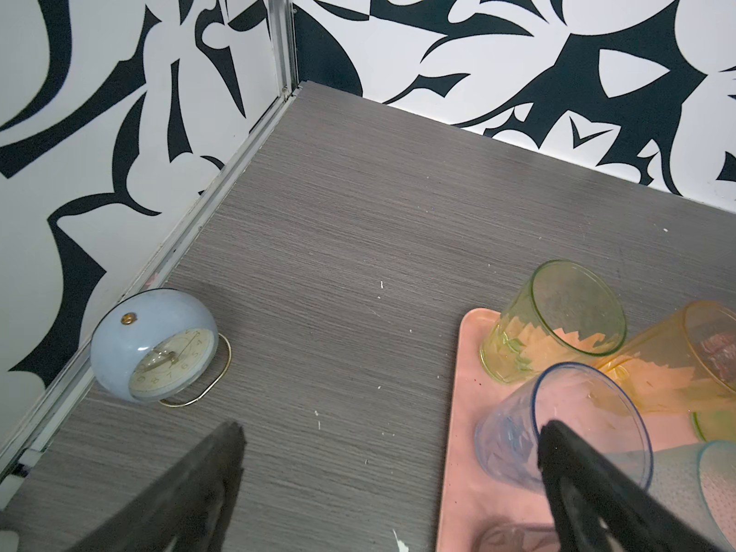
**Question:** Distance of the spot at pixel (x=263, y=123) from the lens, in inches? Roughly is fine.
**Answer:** Around 24 inches

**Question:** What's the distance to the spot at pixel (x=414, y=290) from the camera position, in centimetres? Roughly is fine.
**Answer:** Around 41 centimetres

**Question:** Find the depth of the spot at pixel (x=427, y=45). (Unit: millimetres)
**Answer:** Around 540 millimetres

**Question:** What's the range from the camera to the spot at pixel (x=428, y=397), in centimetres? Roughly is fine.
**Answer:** Around 34 centimetres

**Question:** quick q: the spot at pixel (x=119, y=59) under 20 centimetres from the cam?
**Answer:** No

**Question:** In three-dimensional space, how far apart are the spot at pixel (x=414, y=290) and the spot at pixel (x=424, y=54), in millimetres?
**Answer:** Around 428 millimetres

